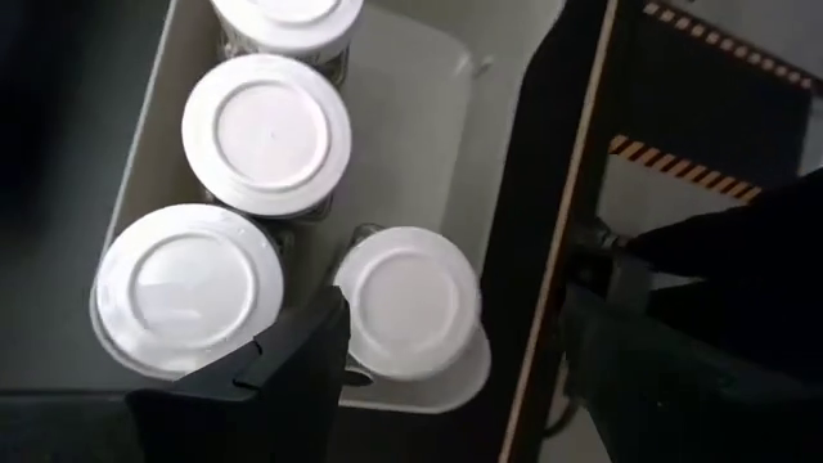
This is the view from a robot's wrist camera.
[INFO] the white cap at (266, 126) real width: 4.4 centimetres
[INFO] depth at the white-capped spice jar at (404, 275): 11.7 centimetres
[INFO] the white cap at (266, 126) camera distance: 11.0 centimetres
